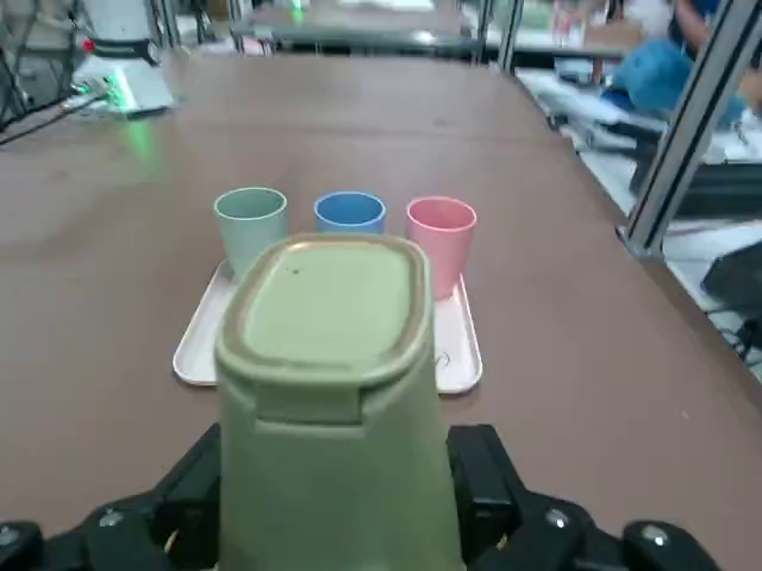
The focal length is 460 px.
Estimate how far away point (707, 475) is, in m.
0.39
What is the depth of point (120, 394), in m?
0.42
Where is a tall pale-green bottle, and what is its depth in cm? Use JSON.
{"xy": [337, 481], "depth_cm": 9.0}
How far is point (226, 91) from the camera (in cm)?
123.8
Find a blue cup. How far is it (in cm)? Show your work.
Pixel: (358, 213)
Opposite edges: (314, 211), (384, 213)
Span in the image = sqrt((384 - 314)^2 + (213 - 211)^2) = 70 px
Physical span: about 7.9 cm
Depth = focal length * physical span / span in the image = 460 * 7.9 / 70 = 51.9 cm
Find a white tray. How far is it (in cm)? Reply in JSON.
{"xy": [458, 359], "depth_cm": 47.9}
